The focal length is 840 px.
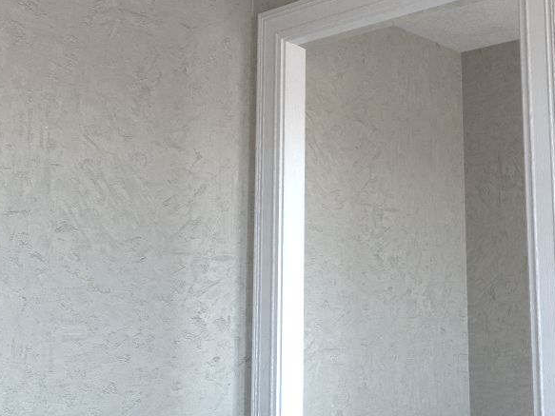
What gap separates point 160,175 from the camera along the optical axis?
4579 millimetres

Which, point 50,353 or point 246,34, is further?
point 246,34

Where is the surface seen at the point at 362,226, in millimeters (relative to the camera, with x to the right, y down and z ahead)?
(581, 123, 5758)

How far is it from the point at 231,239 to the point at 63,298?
1118mm

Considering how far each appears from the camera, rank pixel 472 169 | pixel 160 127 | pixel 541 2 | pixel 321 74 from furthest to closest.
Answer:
pixel 472 169 → pixel 321 74 → pixel 160 127 → pixel 541 2

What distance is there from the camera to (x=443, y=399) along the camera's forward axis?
6.28m

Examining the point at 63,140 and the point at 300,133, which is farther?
the point at 300,133

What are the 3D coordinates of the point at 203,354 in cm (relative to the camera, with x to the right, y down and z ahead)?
(-40, 80, 470)

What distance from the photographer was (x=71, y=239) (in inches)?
164

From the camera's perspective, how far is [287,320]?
4.77 metres

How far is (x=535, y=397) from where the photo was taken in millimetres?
3604

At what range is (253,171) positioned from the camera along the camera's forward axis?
5028 mm

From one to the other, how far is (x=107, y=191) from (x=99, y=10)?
0.94 meters

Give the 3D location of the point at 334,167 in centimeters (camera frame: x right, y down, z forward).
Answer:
(38, -27, 560)

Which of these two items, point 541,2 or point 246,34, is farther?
point 246,34

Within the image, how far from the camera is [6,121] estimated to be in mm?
3975

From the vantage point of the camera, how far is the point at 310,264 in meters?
5.37

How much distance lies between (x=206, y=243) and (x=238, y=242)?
0.24m

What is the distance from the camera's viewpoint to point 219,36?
16.2 ft

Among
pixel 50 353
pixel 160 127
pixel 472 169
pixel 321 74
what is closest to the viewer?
pixel 50 353

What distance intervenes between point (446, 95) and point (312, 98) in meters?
1.62

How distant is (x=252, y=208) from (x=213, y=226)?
0.30m

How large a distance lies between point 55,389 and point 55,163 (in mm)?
1069
